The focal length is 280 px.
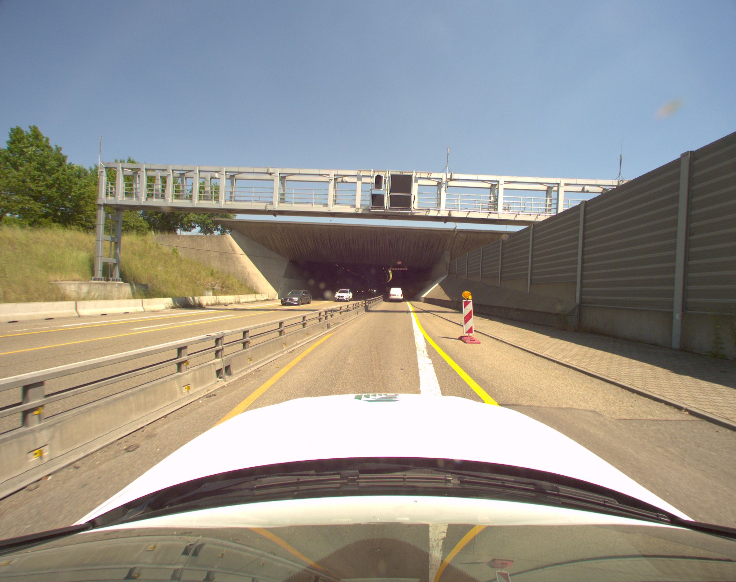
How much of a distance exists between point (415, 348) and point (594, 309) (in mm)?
8098

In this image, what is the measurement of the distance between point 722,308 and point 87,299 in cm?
2572

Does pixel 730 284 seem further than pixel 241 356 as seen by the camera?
Yes

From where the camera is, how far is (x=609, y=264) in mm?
10136

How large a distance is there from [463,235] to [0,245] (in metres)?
39.0

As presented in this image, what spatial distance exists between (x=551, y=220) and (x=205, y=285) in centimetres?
3067

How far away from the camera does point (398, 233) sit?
35414 mm

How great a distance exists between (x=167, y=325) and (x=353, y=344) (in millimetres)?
9258

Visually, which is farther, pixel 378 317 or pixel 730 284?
pixel 378 317

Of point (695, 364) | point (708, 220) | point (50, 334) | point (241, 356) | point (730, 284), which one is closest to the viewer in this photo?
point (241, 356)

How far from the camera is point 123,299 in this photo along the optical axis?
1949cm

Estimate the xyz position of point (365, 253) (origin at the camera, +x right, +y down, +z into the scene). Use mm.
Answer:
(-1118, -5057, 38827)

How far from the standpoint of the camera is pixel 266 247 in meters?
39.3

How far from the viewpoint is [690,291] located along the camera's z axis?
24.0ft

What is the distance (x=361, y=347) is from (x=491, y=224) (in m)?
14.9

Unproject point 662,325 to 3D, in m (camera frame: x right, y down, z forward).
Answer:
(8.39, 1.03, 7.99)

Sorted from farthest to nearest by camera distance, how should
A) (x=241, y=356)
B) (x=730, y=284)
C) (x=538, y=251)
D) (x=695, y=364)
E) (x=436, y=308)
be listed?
(x=436, y=308) > (x=538, y=251) > (x=730, y=284) > (x=695, y=364) > (x=241, y=356)

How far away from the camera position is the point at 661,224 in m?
8.23

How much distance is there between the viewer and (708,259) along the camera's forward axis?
6.96 meters

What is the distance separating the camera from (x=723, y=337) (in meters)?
6.50

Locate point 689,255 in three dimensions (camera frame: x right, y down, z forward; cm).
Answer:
(853, -91, 742)

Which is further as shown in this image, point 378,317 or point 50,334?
point 378,317

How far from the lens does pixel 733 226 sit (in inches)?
256
